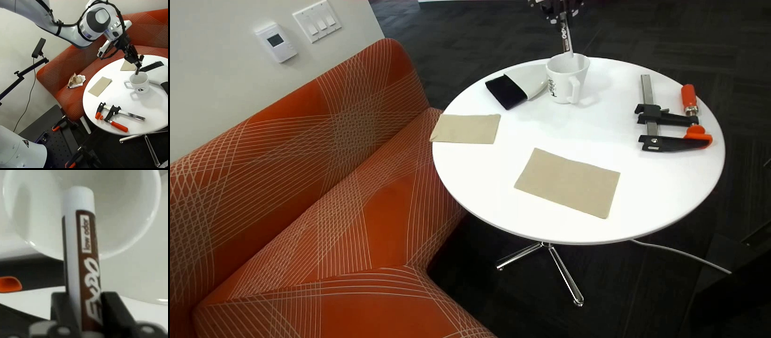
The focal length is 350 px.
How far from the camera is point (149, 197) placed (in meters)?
0.221

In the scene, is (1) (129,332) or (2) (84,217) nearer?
(1) (129,332)

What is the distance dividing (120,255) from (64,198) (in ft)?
0.452

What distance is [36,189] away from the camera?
0.842 feet

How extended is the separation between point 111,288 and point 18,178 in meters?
0.158

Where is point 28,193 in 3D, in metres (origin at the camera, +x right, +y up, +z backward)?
(-0.038, 0.042, -0.245)

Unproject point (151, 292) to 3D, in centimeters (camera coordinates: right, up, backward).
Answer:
(6.1, -3.6, -34.2)

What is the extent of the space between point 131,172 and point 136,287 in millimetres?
125

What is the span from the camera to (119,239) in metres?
0.243

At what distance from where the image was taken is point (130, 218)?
0.798ft

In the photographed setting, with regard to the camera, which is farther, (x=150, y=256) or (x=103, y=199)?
(x=150, y=256)

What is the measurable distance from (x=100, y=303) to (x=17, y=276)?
189 mm

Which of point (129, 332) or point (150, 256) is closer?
point (129, 332)

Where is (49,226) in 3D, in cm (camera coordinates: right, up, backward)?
(-2.5, 2.0, -25.4)

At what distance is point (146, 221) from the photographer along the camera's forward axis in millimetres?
223

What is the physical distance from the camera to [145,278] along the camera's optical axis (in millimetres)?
332

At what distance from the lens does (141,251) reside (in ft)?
1.028

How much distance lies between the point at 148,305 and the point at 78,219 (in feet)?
0.745

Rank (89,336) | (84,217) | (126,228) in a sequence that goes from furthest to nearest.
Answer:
(126,228)
(84,217)
(89,336)

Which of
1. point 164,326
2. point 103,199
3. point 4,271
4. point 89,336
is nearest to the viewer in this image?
point 89,336

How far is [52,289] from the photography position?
38.2 cm

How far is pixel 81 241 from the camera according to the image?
6.91 inches

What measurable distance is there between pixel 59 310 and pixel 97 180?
164 mm
